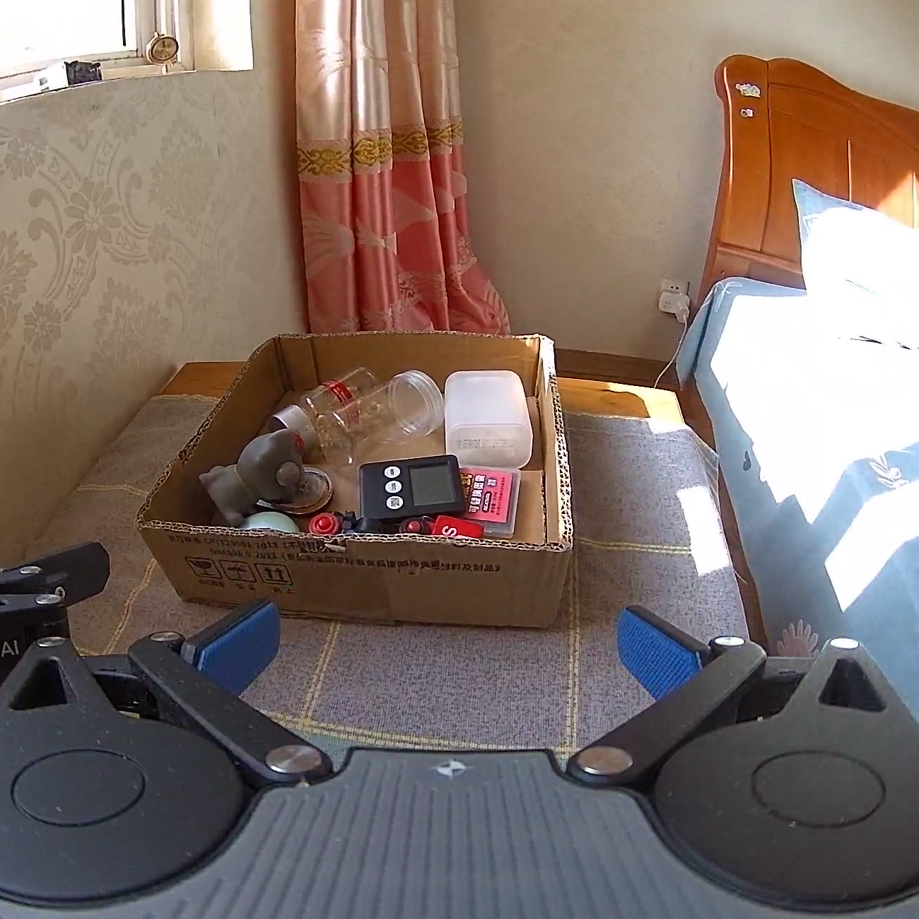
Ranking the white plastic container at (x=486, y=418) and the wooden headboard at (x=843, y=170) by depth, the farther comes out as the wooden headboard.
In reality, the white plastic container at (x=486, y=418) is 6.3 cm wide.
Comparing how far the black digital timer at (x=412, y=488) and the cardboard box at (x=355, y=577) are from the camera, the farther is the black digital timer.
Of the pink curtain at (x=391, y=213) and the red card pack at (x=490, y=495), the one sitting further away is the pink curtain.
